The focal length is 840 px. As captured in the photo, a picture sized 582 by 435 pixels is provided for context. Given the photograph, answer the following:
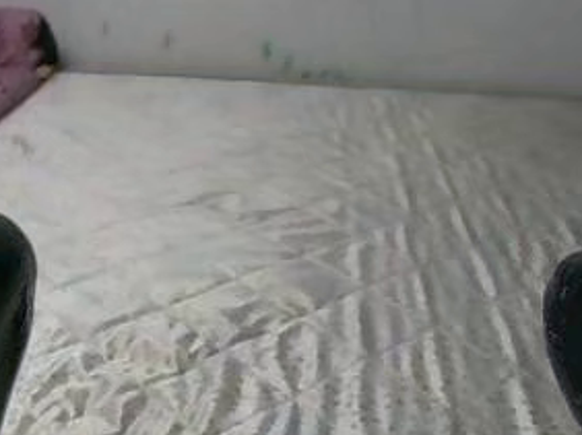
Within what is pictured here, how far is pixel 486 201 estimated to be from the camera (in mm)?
1093

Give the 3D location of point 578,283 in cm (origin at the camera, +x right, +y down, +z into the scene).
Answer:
(3.3, 0.8, 9.9)

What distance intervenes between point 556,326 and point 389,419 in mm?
605

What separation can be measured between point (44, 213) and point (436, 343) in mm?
490

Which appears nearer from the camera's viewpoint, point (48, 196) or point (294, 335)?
point (294, 335)

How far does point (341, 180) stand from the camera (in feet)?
3.692

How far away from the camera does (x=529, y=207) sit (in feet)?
3.542

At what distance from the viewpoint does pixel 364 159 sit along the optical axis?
1.198m

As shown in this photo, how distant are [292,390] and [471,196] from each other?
0.481 metres

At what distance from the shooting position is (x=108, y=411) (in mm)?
683

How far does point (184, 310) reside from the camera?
0.826 metres

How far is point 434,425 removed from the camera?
69.1 cm

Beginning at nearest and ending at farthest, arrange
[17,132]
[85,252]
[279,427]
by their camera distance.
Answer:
[279,427] → [85,252] → [17,132]

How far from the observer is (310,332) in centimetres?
80.0

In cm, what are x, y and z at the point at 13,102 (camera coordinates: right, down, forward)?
(-43.7, -18.2, 131.4)

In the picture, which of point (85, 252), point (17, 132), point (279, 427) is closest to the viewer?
point (279, 427)

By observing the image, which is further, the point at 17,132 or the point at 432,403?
the point at 17,132

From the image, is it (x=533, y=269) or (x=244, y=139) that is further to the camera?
(x=244, y=139)

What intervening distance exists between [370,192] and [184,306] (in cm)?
35.6

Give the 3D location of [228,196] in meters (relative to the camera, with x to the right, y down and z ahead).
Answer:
(-0.080, -0.026, 1.067)

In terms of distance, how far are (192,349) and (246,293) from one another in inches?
4.31

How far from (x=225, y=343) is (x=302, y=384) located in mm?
89

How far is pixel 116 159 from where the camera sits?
1157 millimetres
